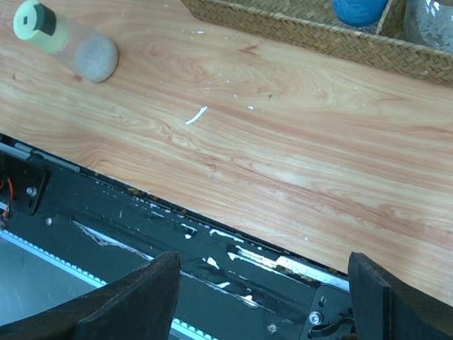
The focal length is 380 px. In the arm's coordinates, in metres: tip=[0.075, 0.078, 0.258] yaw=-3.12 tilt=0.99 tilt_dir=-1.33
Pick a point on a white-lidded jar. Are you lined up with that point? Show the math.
White-lidded jar: at (84, 50)
Spot straight below the gripper: (350, 248)
Offset right in the picture ~ -0.316 m
Offset up in the picture ~ 0.241 m
Picture right, in the arm's axes = (cos(yaw), sin(yaw)) = (cos(-3.12), sin(-3.12)) = (-1.000, -0.022)
Picture up, in the arm's axes = (-sin(yaw), cos(yaw)) = (0.022, -1.000)
Move = offset right * picture right + offset up * picture up = -0.316 * (-1.000, -0.022) + 0.241 * (0.022, -1.000) = (0.321, -0.234) m
New position = tip + move = (0.075, 0.078) + (0.321, -0.234) = (0.396, -0.156) m
Distance to move = sqrt(0.321**2 + (-0.234)**2) = 0.397 m
Lined up (within 0.02 m)? 0.397 >= 0.02, so no
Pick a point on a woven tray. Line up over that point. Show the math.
Woven tray: at (298, 22)
Spot straight below the gripper: (350, 248)
Offset right in the picture ~ -0.038 m
Offset up in the picture ~ 0.218 m
Picture right, in the arm's axes = (cos(yaw), sin(yaw)) = (cos(-3.12), sin(-3.12)) = (-1.000, -0.022)
Picture up, in the arm's axes = (-sin(yaw), cos(yaw)) = (0.022, -1.000)
Move = offset right * picture right + offset up * picture up = -0.038 * (-1.000, -0.022) + 0.218 * (0.022, -1.000) = (0.043, -0.217) m
New position = tip + move = (0.075, 0.078) + (0.043, -0.217) = (0.118, -0.139) m
Distance to move = sqrt(0.043**2 + (-0.217)**2) = 0.221 m
Already lined up (within 0.02 m)? 0.221 >= 0.02, so no
